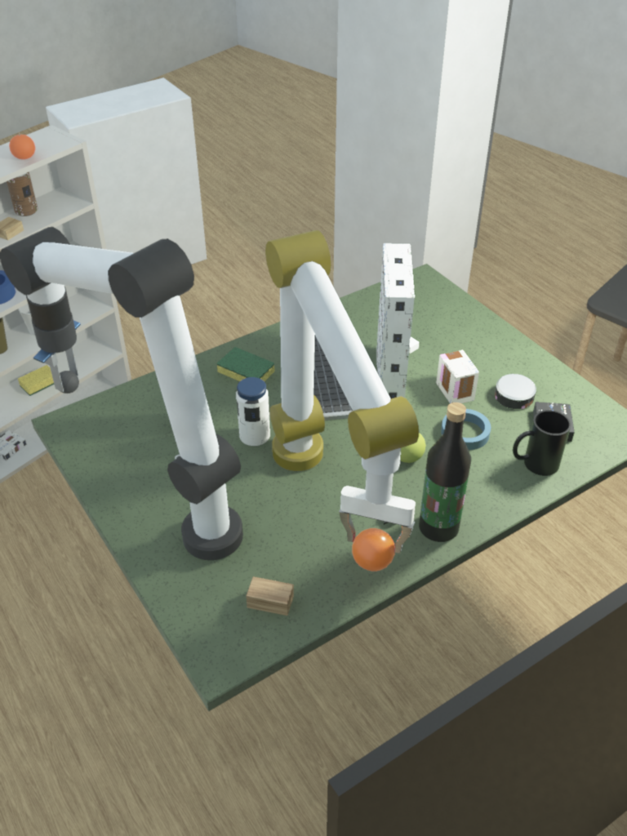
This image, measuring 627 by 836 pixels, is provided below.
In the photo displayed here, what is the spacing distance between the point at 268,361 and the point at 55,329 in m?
0.534

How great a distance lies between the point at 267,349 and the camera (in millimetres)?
2020

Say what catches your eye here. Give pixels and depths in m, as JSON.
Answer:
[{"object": "mug", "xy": [544, 444], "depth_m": 1.671}, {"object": "box", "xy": [457, 377], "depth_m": 1.824}]

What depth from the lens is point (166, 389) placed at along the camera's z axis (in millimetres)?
1358

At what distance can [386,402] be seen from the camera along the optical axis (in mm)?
1343

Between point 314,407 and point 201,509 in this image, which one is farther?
point 314,407

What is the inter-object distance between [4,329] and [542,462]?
1.683m

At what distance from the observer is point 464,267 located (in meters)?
2.794

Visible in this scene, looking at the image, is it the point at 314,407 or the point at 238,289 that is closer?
the point at 314,407

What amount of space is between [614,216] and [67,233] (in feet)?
8.238

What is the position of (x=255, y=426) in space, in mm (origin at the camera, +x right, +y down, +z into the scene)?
(-117, 17, 1744)

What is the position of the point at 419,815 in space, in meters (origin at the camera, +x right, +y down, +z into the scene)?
(0.132, 0.497, 1.085)

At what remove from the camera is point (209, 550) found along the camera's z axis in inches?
61.13

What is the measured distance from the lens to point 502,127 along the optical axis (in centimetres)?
456.1

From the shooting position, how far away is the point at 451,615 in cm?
241.2

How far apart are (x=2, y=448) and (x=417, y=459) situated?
5.386 ft

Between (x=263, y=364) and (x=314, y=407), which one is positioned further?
(x=263, y=364)

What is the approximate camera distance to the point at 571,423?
1.797m
